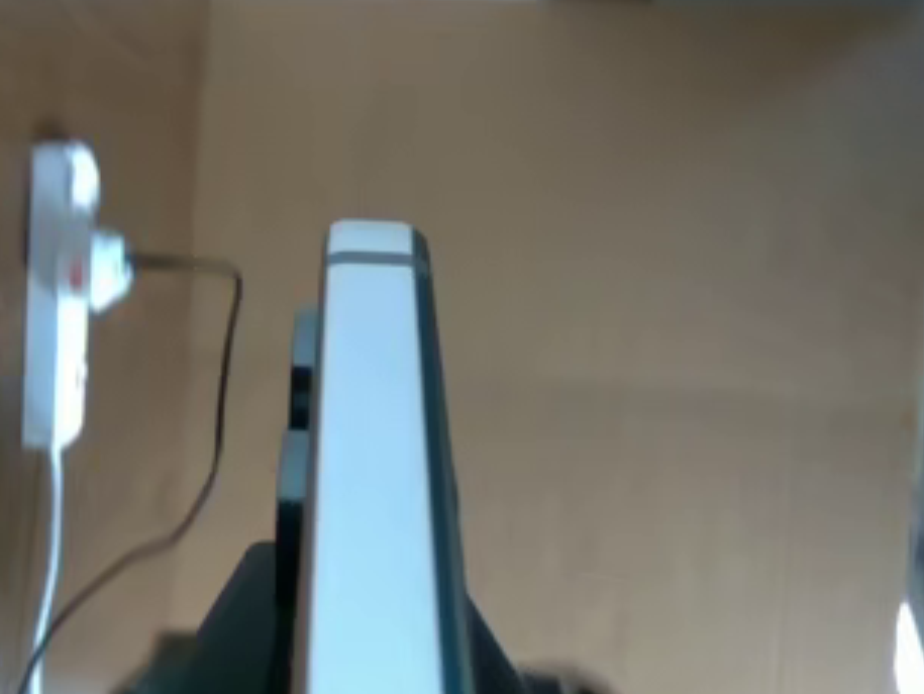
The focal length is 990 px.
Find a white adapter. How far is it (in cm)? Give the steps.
Position in the image: (77, 256)
Endpoints: (70, 444), (83, 144)
Apparent size = sqrt((83 - 70)^2 + (444 - 144)^2) = 300 px
True size: about 21.4 cm
Depth = focal length * true size / apparent size = 990 * 21.4 / 300 = 70.6 cm
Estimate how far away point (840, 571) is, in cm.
100.3
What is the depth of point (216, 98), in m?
1.084
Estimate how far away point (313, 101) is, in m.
1.070
